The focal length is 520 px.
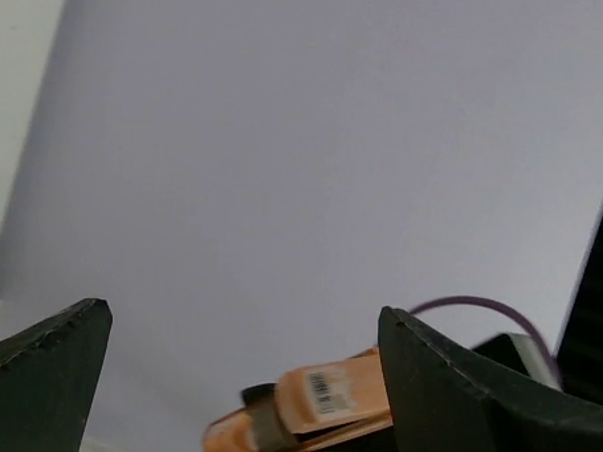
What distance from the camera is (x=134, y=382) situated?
748 mm

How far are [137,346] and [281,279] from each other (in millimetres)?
237

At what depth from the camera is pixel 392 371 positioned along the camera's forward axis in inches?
5.16

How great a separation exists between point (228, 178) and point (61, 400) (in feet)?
2.172

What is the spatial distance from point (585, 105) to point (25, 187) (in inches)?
33.71

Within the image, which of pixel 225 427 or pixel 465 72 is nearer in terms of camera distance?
pixel 225 427

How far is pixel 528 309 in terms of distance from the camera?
2.824 ft

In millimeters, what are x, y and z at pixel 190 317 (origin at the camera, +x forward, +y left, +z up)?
(759, 166, -136)

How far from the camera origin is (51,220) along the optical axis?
716 mm

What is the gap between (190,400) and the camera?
2.507 ft

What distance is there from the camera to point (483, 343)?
0.952ft

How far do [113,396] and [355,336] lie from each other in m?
0.379

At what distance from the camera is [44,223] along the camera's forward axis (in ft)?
2.345

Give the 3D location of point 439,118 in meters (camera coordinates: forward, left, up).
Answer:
(0.819, -0.208, 0.162)

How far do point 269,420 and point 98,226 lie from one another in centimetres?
61.6

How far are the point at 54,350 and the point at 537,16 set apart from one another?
90.9 cm

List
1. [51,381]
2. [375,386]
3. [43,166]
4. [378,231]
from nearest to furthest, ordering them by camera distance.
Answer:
[51,381]
[375,386]
[43,166]
[378,231]

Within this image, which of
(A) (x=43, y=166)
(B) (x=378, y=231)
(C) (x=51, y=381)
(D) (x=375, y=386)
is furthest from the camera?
(B) (x=378, y=231)

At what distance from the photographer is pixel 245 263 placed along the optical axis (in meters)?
0.772

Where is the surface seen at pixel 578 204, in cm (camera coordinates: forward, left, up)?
(86.9, -44.3, 3.3)

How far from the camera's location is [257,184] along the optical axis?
0.771 m

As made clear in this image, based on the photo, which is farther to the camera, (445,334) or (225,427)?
(445,334)

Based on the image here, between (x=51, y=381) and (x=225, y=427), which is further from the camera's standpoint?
(x=225, y=427)
